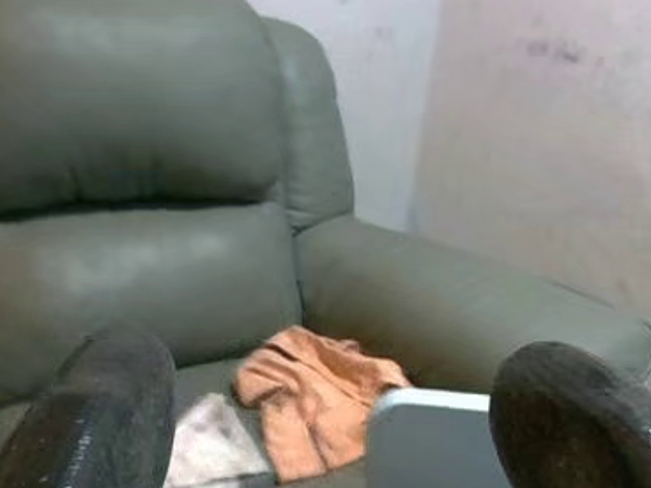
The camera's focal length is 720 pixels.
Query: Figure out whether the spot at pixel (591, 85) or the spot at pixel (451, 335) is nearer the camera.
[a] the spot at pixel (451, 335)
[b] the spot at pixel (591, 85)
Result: [a]
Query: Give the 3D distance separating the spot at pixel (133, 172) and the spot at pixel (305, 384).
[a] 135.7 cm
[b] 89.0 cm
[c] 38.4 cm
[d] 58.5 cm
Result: [c]
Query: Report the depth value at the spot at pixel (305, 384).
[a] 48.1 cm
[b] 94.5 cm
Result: [b]
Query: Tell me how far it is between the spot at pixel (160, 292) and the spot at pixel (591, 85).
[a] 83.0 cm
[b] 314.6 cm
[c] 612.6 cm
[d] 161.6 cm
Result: [a]
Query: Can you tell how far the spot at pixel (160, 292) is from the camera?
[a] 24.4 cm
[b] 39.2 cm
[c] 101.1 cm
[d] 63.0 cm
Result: [c]
